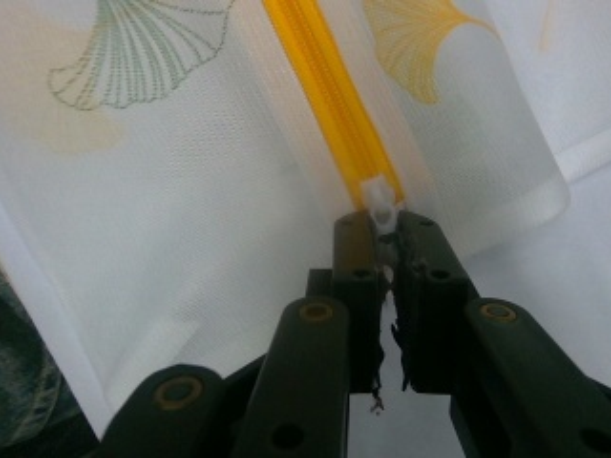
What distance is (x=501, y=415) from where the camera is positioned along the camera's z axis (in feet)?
0.18

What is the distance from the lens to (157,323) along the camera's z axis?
0.402ft

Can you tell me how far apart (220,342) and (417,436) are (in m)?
0.08

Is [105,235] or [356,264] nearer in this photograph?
[356,264]

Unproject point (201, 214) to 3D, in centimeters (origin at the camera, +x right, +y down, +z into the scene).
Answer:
(-2.8, -0.4, 11.6)

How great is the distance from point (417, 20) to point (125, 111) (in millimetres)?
93

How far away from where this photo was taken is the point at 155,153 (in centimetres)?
13.6

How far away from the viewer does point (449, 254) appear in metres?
0.08

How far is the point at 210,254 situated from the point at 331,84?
2.22 inches

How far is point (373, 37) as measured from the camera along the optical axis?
4.32 inches

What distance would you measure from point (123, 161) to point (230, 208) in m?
0.04

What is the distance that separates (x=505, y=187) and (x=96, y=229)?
0.14 meters

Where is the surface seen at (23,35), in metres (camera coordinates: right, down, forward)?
(-0.081, -0.056, 0.127)

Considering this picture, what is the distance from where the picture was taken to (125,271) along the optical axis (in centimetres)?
13.5

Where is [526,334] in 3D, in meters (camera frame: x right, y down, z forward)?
(0.035, 0.017, 0.063)

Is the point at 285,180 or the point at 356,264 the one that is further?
the point at 285,180

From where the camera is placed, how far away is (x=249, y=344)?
0.12m

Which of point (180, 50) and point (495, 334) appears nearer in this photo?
point (495, 334)

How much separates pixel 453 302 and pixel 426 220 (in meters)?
0.03

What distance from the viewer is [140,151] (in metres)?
0.14

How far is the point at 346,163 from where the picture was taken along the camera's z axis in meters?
0.11
